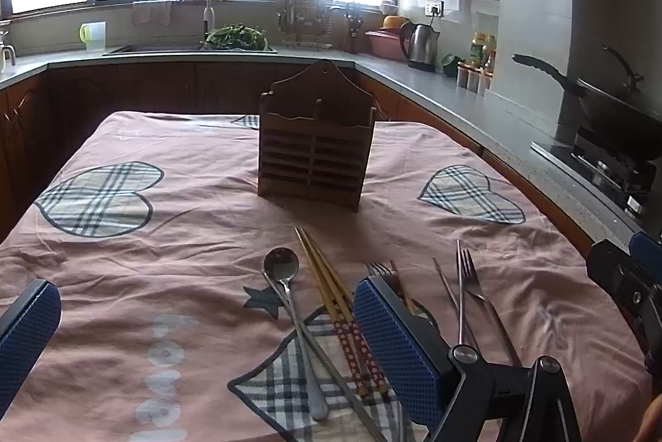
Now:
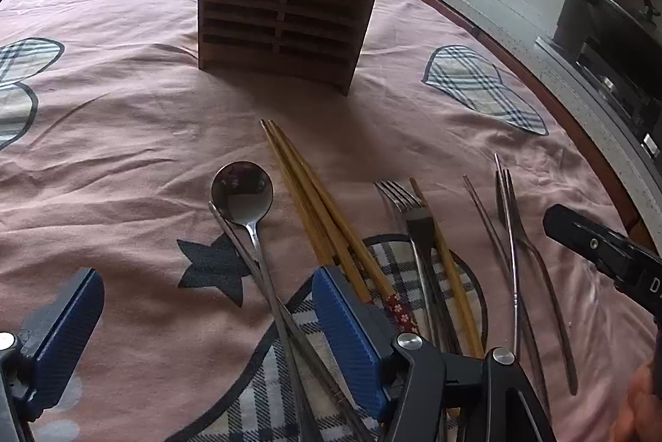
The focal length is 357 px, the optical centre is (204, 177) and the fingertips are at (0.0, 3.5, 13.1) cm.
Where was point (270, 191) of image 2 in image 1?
[298, 265]
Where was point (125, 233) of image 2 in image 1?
[214, 281]
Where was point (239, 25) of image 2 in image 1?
[285, 166]
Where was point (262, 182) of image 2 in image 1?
[293, 259]
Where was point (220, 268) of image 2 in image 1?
[267, 301]
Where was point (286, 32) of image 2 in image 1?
[315, 171]
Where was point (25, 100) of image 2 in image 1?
[142, 205]
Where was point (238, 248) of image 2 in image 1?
[277, 293]
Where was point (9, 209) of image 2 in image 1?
[140, 265]
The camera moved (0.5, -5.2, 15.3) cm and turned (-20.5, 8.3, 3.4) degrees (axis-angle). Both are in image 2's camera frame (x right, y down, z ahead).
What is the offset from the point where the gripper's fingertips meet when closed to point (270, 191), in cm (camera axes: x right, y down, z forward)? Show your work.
Same point in image 1: (298, 265)
Lens distortion: small
Without the rotation = (298, 265) rotated by (20.5, -8.3, -3.4) degrees = (244, 131)
Disparity in y = 131 − 191 = -60 px
Pixels from centre = 131 − 177 = -46 px
Depth = (focal length × move down − pixels from centre × move ahead) ÷ disparity = (357 × (-5.2) − (-46) × 15.3) ÷ (-60) = (-1856.4 − (-703.8)) ÷ (-60) = -1152.6 ÷ (-60) = 19.2 cm
Right of the camera = (x − centre x) × depth ÷ focal length = (270 − 204) × 19.2 ÷ 357 = 3.5 cm
Down from the camera = (y − centre y) × depth ÷ focal length = (191 − 177) × 19.2 ÷ 357 = 0.8 cm
Offset = (right, down, depth) − fingertips = (3.5, 0.8, 19.2) − (0.0, 3.5, 13.1) = (3.5, -2.7, 6.1) cm
If I closed now, would that point be between the fingertips? no
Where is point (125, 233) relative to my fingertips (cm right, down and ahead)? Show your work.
Same point in image 1: (214, 281)
Lens distortion: small
Without the rotation = (214, 281) rotated by (20.5, -8.3, -3.4) degrees = (164, 151)
Disparity in y = 151 − 233 = -82 px
Pixels from centre = 151 − 177 = -26 px
Depth = (focal length × move down − pixels from centre × move ahead) ÷ disparity = (357 × (-5.2) − (-26) × 15.3) ÷ (-82) = (-1856.4 − (-397.8)) ÷ (-82) = -1458.6 ÷ (-82) = 17.8 cm
Right of the camera ≈ -4.1 cm
Down from the camera ≈ 2.9 cm
Offset = (right, down, depth) − fingertips = (-4.1, 2.9, 17.8) − (0.0, 3.5, 13.1) = (-4.1, -0.6, 4.7) cm
If I closed now, would that point be between the fingertips? no
